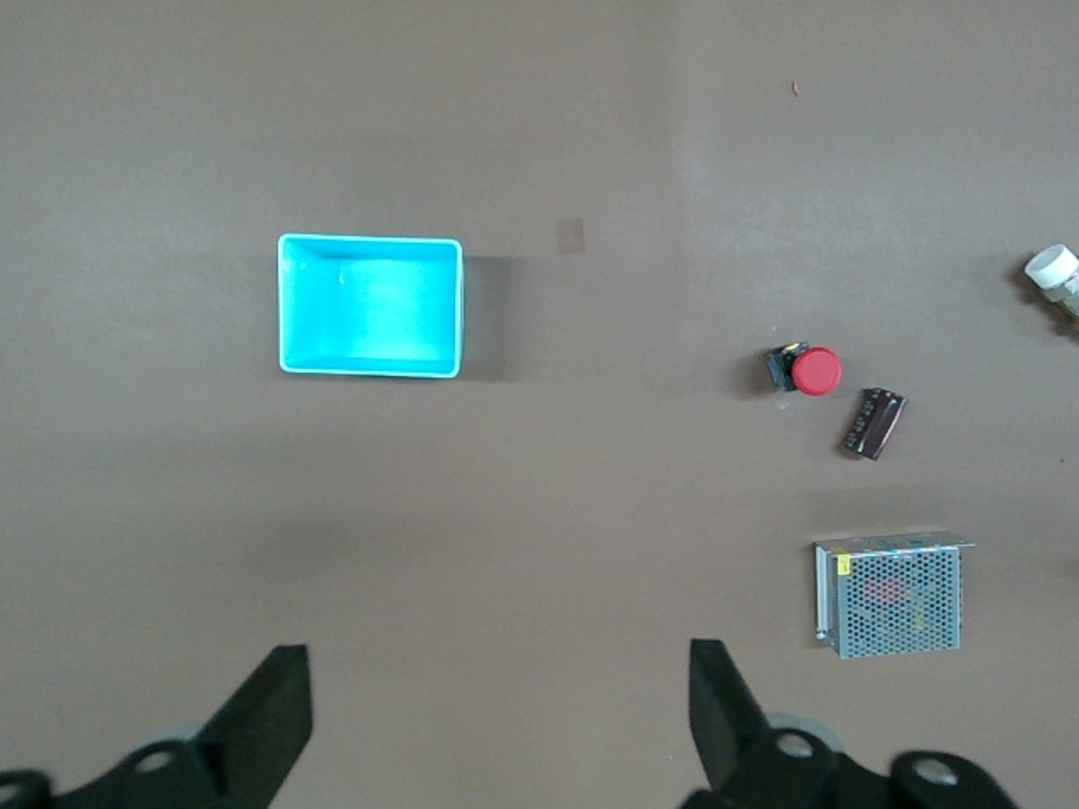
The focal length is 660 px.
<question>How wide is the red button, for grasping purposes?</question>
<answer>1.5 inches</answer>
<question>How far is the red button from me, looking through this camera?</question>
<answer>20.2 inches</answer>
